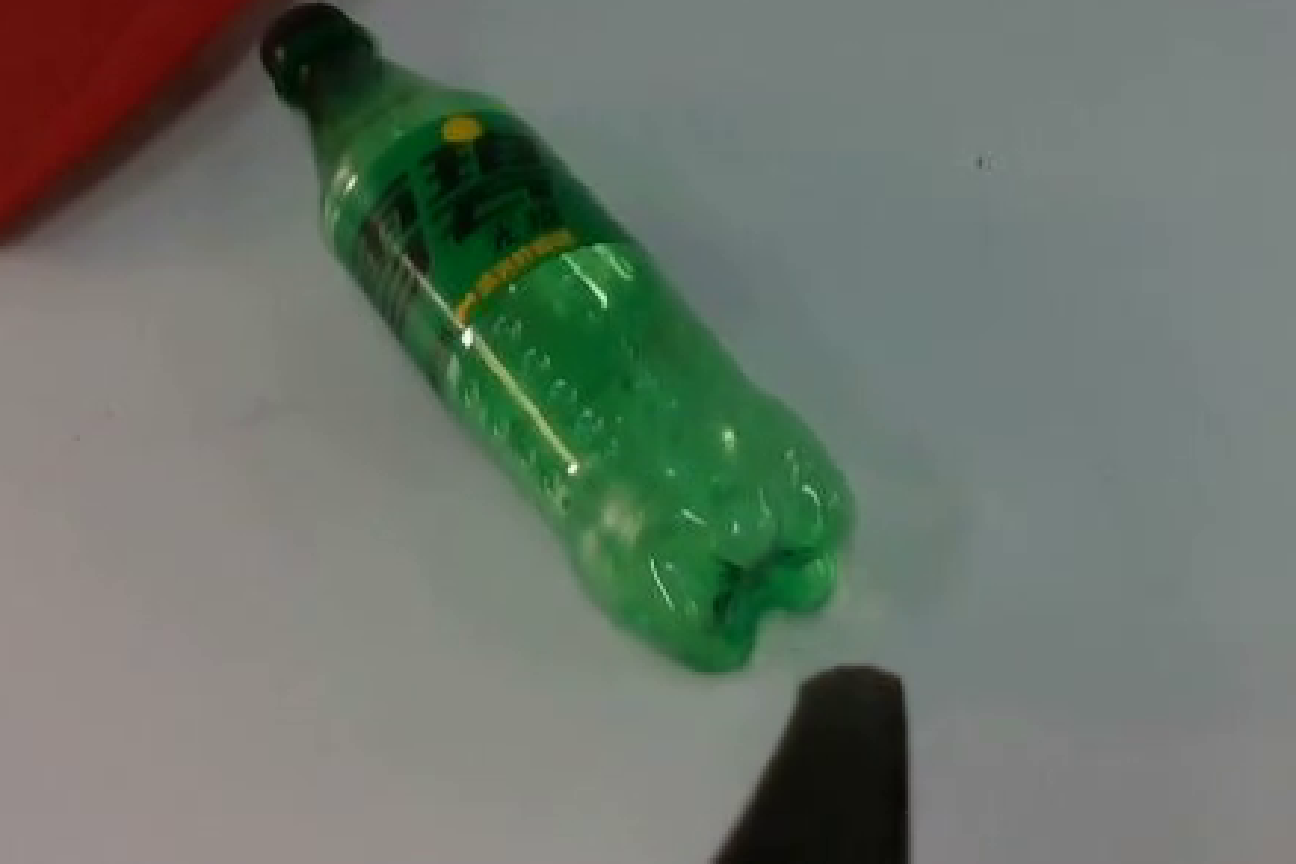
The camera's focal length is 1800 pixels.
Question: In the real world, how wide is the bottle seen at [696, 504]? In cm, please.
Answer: 6.2 centimeters

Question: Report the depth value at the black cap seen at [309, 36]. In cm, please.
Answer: 52.6 centimeters

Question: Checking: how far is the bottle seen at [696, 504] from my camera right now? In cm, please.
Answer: 41.5 centimeters

